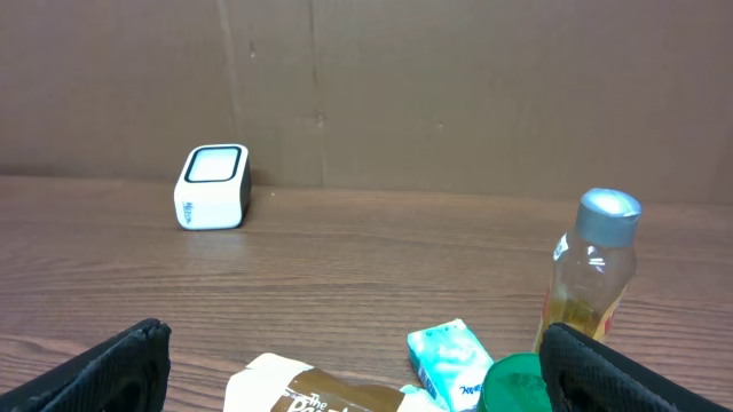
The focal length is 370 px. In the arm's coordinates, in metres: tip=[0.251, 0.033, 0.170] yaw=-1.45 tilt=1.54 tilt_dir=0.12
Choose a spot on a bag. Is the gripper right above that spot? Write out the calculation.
Bag: at (322, 390)
Going straight down, the gripper lands: below the image
Offset right in the image ≈ -0.029 m
Offset up in the image ≈ 0.087 m
Image right, in the arm's axes = (cos(yaw), sin(yaw)) = (cos(-1.45), sin(-1.45)) = (0.121, -0.993)
Image up, in the arm's axes = (-sin(yaw), cos(yaw)) = (0.993, 0.121)
Move = offset right * image right + offset up * image up = -0.029 * (0.121, -0.993) + 0.087 * (0.993, 0.121) = (0.083, 0.039) m
Target = tip + move = (0.251, 0.033) + (0.083, 0.039) = (0.334, 0.072) m
Length of the move = sqrt(0.083^2 + 0.039^2) = 0.092 m
Lined up (within 0.02 m)? 0.092 >= 0.02, so no
